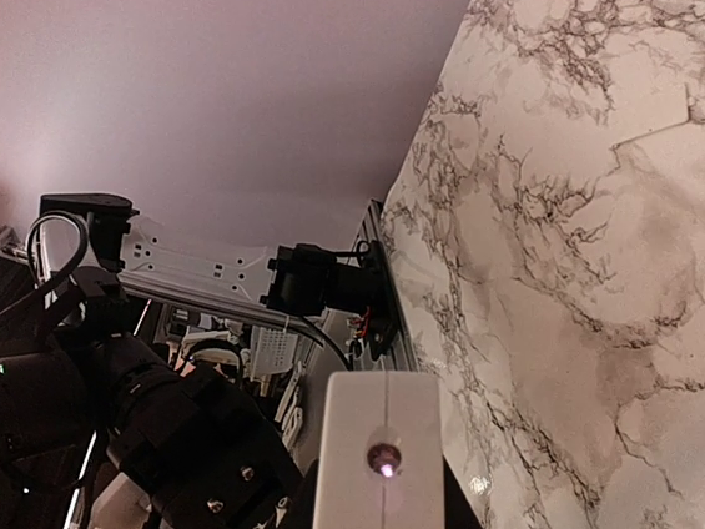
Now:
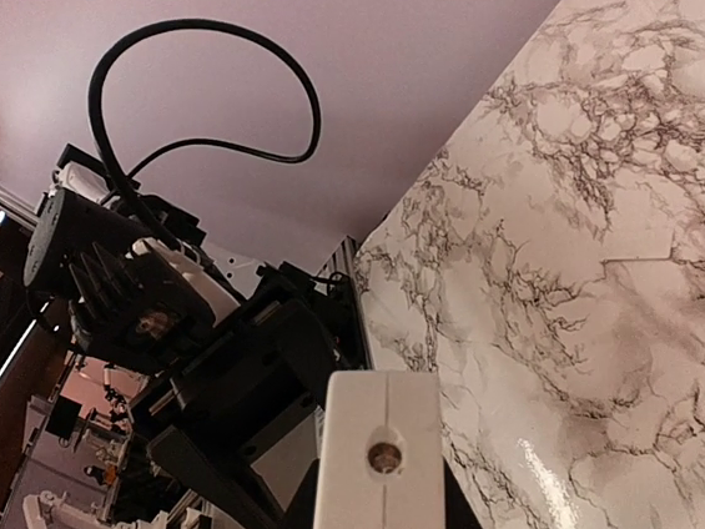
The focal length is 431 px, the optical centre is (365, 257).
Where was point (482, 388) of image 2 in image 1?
[509, 332]
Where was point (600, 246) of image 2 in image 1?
[607, 130]
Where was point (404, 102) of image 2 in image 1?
[387, 47]
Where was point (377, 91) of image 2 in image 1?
[355, 44]
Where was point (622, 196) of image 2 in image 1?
[617, 65]
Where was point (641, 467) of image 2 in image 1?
[703, 406]
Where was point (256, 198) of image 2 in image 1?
[268, 186]
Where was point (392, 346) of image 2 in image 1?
[421, 303]
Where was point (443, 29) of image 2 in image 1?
out of view
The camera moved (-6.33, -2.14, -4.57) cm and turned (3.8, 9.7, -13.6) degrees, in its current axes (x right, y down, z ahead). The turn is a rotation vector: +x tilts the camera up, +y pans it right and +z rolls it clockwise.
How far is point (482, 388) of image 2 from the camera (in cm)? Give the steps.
In image 1: (509, 332)
Lens distortion: too large to triangulate
Estimated depth ≈ 34.3 cm
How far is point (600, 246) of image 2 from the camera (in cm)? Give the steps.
In image 1: (607, 130)
Lens distortion: too large to triangulate
Estimated depth ≈ 30.7 cm
